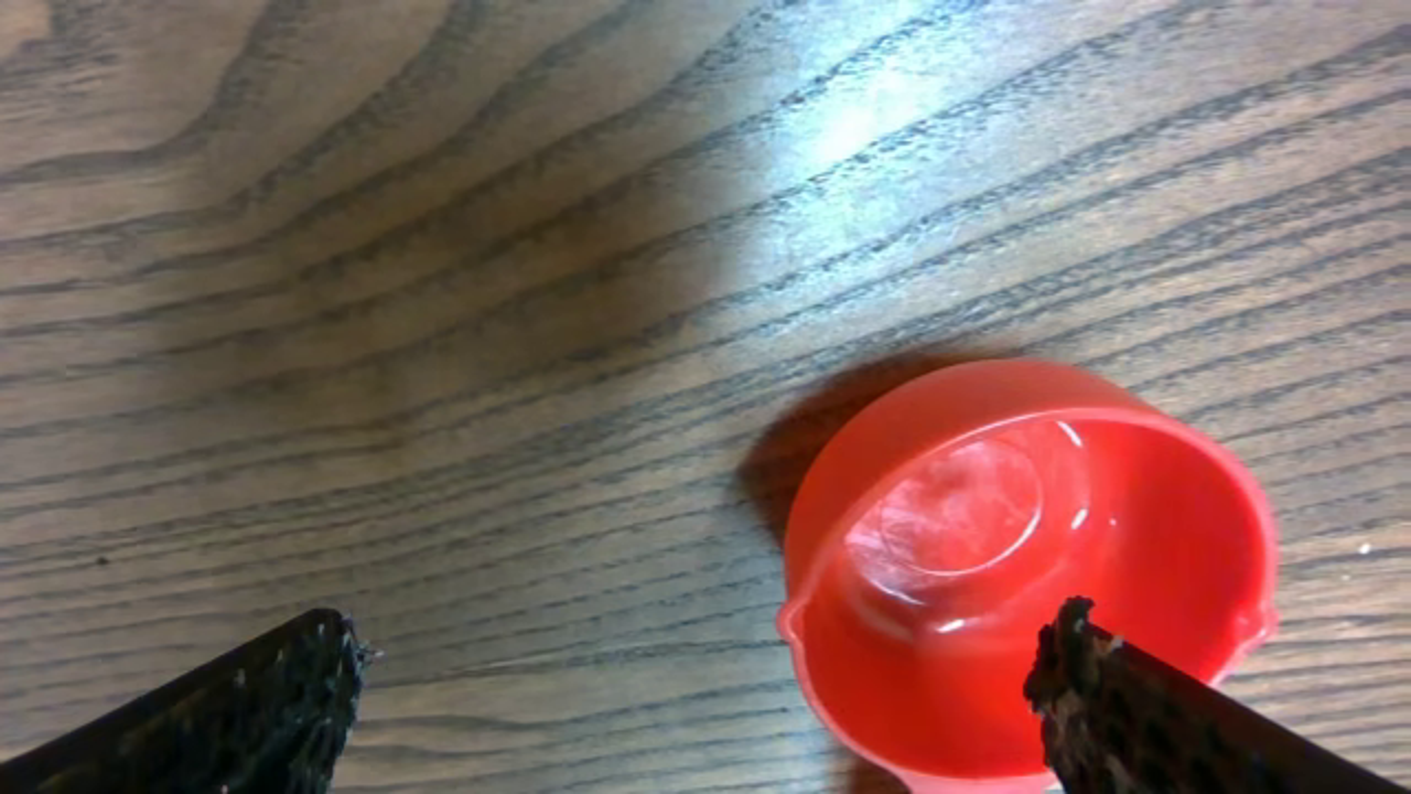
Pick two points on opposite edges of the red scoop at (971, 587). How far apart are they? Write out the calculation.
Real span ≈ 6.1 cm
Edges: (805, 693), (1207, 438)
Span in the image = √((1207 - 805)² + (693 - 438)²) = 476 px
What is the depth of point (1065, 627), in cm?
9.3
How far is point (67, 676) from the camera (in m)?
0.129
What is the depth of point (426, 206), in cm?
10.7
